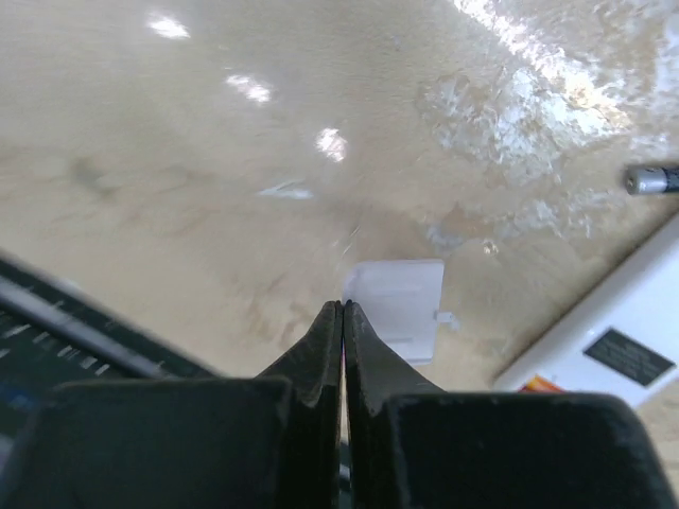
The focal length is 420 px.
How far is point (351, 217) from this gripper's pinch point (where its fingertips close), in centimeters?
5.0

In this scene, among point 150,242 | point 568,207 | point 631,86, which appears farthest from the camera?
point 150,242

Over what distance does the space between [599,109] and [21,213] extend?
259mm

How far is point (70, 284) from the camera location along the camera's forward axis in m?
0.220

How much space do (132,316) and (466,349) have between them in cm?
17.9

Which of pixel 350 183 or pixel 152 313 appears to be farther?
pixel 152 313

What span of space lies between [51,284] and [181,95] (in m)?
0.134

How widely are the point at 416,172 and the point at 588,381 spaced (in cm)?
12.4

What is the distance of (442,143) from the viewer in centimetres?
16.4

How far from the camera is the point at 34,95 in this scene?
0.173 metres

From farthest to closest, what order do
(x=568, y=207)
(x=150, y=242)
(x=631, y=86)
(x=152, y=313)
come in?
(x=152, y=313), (x=150, y=242), (x=568, y=207), (x=631, y=86)

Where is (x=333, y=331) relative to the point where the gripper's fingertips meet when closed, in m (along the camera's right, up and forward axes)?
(-0.002, -0.001, -0.037)

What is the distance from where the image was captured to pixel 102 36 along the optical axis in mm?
159

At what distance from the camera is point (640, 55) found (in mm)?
142

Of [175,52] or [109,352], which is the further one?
[109,352]

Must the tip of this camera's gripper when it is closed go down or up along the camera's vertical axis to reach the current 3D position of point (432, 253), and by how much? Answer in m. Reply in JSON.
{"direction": "up", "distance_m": 0.021}

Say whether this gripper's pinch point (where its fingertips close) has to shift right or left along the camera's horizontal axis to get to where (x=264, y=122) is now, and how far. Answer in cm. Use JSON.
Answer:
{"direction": "left", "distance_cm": 3.2}

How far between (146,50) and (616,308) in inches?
8.42

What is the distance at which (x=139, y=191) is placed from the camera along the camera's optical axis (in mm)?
189

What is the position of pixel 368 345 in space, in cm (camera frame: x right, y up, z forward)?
(0.5, -2.0, 10.1)

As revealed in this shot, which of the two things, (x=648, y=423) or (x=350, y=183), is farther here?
(x=648, y=423)

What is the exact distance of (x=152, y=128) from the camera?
174 millimetres

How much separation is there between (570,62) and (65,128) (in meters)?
0.204

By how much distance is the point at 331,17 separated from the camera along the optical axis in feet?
0.483

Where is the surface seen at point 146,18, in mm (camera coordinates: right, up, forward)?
(-75, 91, 154)

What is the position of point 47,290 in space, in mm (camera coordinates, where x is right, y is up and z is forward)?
(-163, -16, 224)

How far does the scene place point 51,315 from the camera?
0.233 metres
